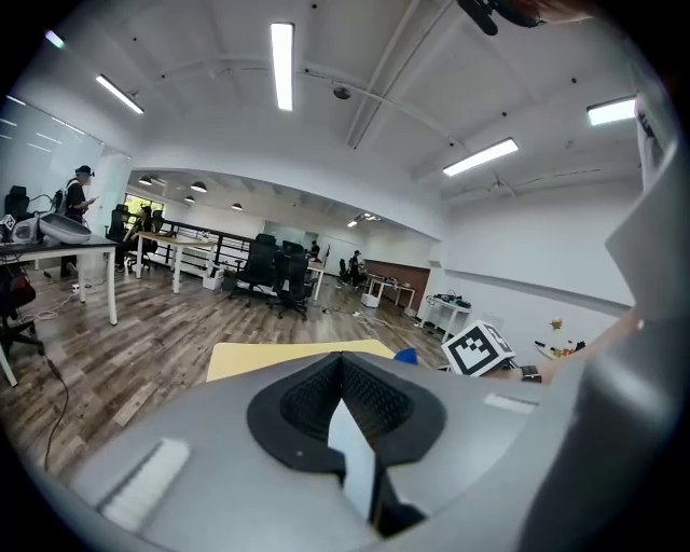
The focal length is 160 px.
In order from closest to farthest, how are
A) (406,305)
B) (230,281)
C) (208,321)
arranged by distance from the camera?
1. (208,321)
2. (230,281)
3. (406,305)

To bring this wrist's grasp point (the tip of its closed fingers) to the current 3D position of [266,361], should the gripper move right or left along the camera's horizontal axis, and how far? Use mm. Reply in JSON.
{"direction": "left", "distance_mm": 201}

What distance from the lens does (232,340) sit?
139.4cm

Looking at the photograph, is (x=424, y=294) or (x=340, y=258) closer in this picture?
(x=424, y=294)

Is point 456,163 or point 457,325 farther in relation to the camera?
point 457,325

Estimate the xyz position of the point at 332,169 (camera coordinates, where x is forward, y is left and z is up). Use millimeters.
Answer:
(2949, 147, 2065)

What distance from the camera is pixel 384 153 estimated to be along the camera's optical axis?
2.987 meters

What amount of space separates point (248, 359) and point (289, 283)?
186.1 centimetres

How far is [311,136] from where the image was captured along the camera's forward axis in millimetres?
2733

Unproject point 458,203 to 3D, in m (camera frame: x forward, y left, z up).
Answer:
(3.357, -2.966, 1.733)

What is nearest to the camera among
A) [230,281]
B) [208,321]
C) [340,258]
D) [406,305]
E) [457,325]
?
[208,321]

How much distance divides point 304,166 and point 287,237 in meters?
2.717

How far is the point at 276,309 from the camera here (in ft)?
8.071

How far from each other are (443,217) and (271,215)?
16.485 ft

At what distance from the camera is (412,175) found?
10.838 ft

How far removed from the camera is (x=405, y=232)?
5.514m

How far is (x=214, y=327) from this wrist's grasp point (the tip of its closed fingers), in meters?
2.017

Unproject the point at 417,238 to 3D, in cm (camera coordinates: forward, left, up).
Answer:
(496.6, -254.4, 110.3)

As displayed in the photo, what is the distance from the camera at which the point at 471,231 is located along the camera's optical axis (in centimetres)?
302.5

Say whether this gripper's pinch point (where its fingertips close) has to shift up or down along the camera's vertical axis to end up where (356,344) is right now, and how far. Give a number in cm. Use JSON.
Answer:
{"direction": "down", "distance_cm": 22.3}

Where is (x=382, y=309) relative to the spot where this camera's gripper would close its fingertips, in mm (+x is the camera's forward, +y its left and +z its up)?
(4090, -1117, -951)

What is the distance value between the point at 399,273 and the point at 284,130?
5.221 meters

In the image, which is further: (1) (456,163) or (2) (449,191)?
(2) (449,191)

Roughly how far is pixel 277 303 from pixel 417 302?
3818mm

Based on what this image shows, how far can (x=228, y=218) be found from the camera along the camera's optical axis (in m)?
4.615

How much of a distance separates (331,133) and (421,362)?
4.429m

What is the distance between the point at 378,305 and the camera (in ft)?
15.215
